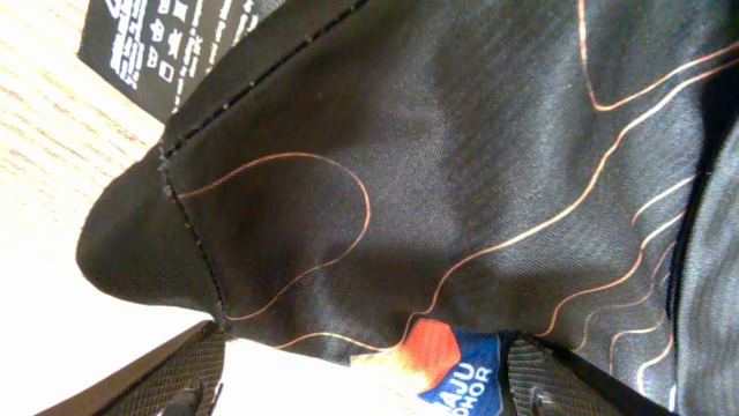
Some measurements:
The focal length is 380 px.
Q1. Suppose another picture is butted against this photo's left edge. Is the black tag at (155, 41) nearer that shared border than the opposite edge?
A1. Yes

Q2. Cropping away the half of the image without the black tag at (155, 41), which half would be kept, left or right?
A2. Left

